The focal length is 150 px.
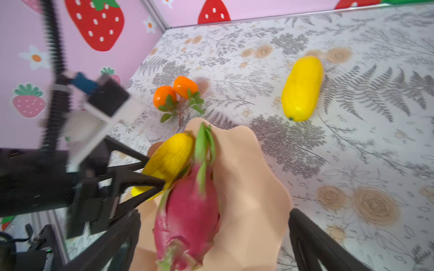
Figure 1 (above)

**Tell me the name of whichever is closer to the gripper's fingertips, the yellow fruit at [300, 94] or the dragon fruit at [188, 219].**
dragon fruit

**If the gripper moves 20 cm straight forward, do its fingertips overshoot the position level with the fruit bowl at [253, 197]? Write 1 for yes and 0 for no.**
1

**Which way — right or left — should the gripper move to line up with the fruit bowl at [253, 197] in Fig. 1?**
right

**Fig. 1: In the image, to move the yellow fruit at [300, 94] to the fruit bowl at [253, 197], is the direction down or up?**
down

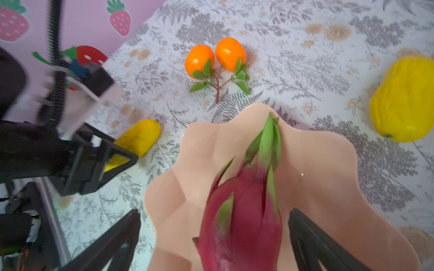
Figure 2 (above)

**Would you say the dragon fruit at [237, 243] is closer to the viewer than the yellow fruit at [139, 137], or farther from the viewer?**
closer

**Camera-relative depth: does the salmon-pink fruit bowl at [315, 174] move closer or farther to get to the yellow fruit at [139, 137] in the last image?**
farther

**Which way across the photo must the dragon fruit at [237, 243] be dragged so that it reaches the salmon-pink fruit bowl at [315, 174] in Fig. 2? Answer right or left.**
right

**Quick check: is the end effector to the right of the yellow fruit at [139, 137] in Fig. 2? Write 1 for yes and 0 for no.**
1

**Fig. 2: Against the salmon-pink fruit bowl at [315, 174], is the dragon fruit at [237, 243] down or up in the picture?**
down

